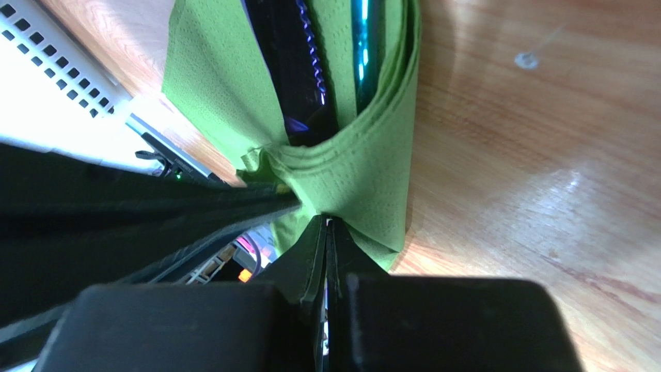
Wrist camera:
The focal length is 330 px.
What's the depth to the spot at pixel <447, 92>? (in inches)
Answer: About 2.5 in
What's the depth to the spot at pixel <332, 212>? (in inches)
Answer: About 4.9 in
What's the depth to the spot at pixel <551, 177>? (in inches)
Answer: About 2.5 in
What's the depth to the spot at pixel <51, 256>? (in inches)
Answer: About 3.5 in
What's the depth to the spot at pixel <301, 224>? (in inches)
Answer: About 6.5 in
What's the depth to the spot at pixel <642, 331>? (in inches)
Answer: About 3.2 in
